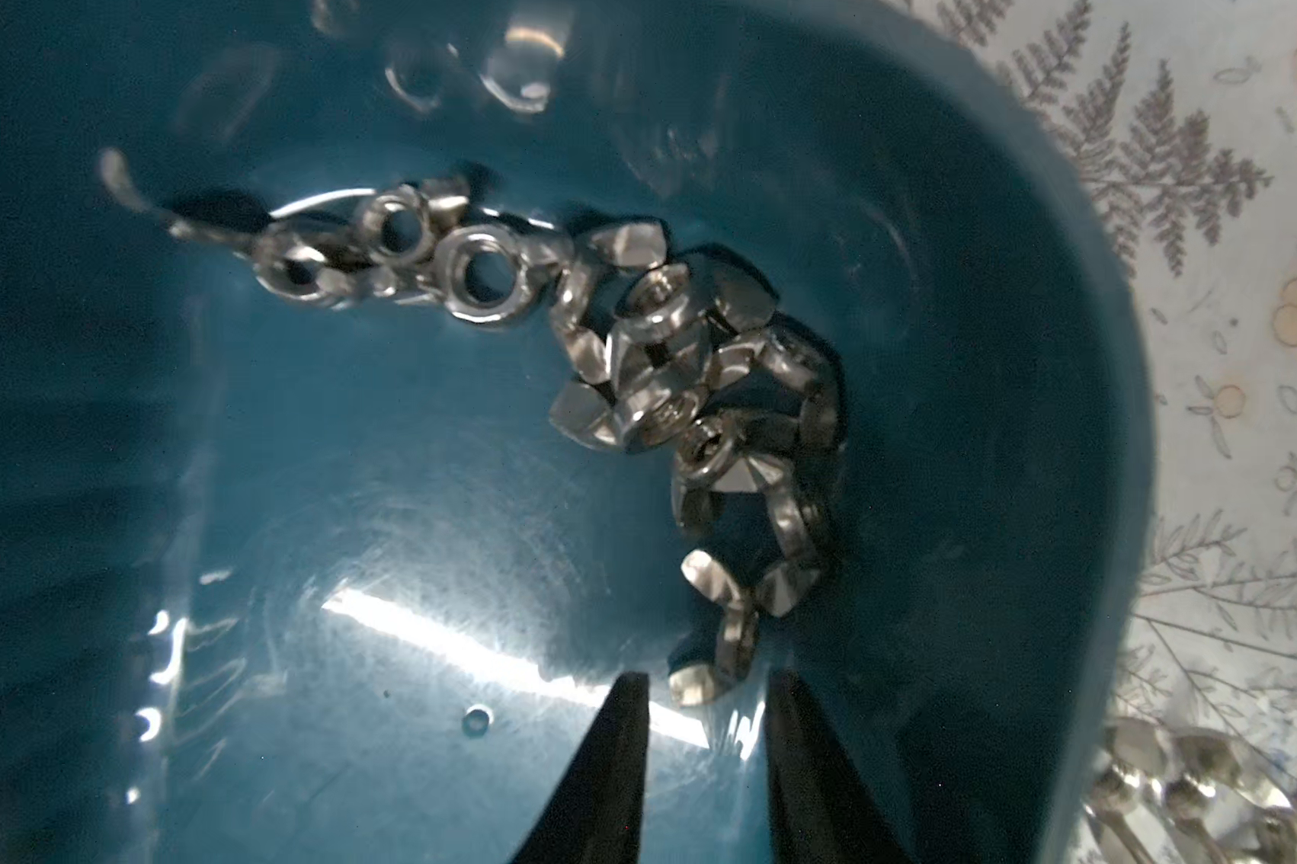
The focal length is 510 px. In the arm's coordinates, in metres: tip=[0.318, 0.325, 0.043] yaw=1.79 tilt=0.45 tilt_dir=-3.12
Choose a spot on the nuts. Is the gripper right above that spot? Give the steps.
Nuts: pixel (672, 396)
Spot straight below the gripper: (700, 644)
Error right in the picture ≈ -0.007 m
Error up in the picture ≈ 0.052 m
Picture right, in the arm's axes = (cos(yaw), sin(yaw)) = (cos(1.79), sin(1.79)) = (-0.217, 0.976)
Picture up, in the arm's axes = (-sin(yaw), cos(yaw)) = (-0.976, -0.217)
Move = error right · picture right + error up · picture up = -0.007 · (-0.217, 0.976) + 0.052 · (-0.976, -0.217) = (-0.049, -0.018) m
Goal = tip + move = (0.318, 0.325) + (-0.049, -0.018) = (0.269, 0.307) m
Distance to move = √((-0.049)² + (-0.018)²) = 0.052 m
Lined up (within 0.02 m)? 0.052 ≥ 0.02, so no
